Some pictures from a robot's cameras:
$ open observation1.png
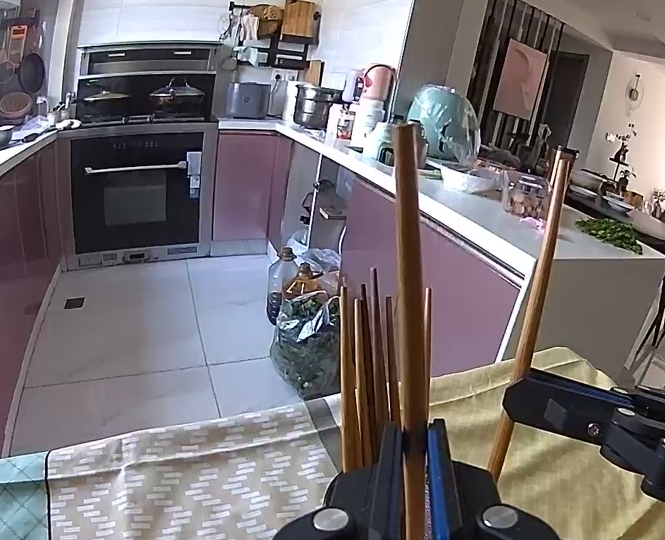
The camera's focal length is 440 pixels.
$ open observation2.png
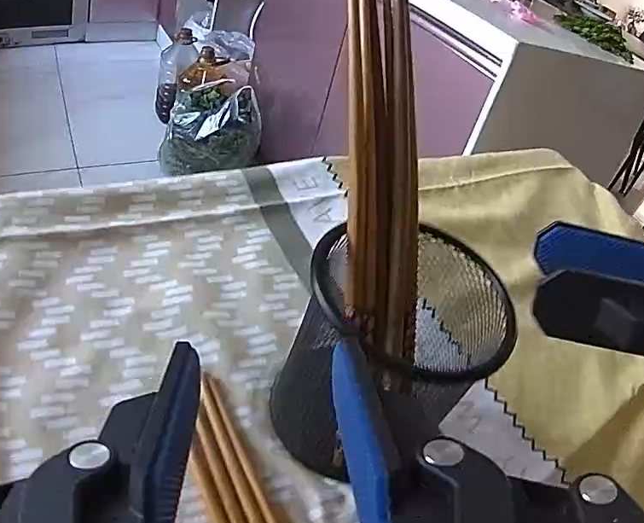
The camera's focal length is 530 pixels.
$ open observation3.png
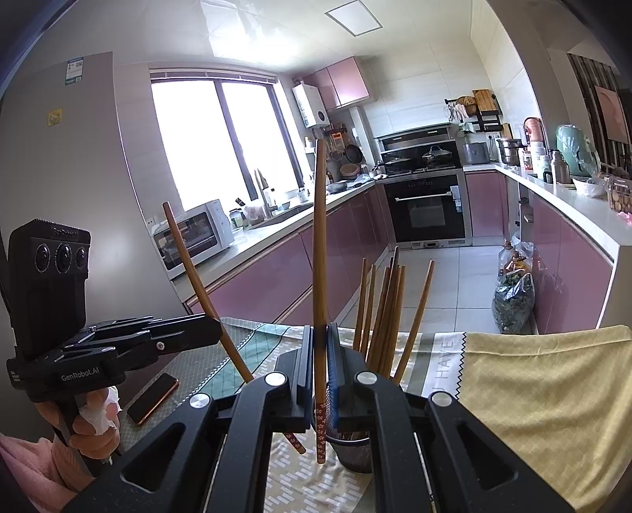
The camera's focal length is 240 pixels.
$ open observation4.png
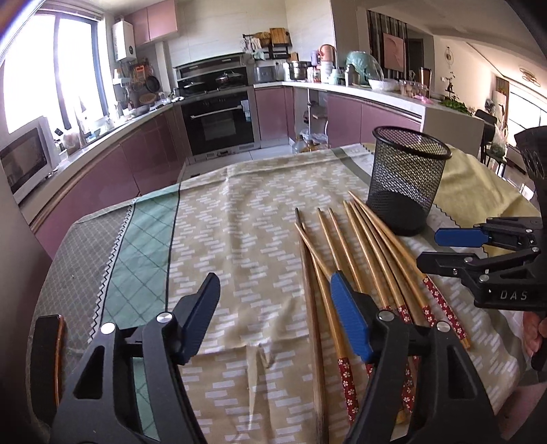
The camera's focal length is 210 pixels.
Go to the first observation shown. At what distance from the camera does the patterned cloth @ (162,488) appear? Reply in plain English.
In camera coordinates, the patterned cloth @ (162,488) has a depth of 316 millimetres.

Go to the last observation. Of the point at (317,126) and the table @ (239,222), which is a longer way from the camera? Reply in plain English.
Of the point at (317,126) and the table @ (239,222), the more remote from the camera is the point at (317,126).

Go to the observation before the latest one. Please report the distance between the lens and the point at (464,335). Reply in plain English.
The z-distance from the camera to the point at (464,335) is 319 millimetres.

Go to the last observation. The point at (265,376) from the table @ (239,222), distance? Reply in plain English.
The point at (265,376) and the table @ (239,222) are 168 millimetres apart.

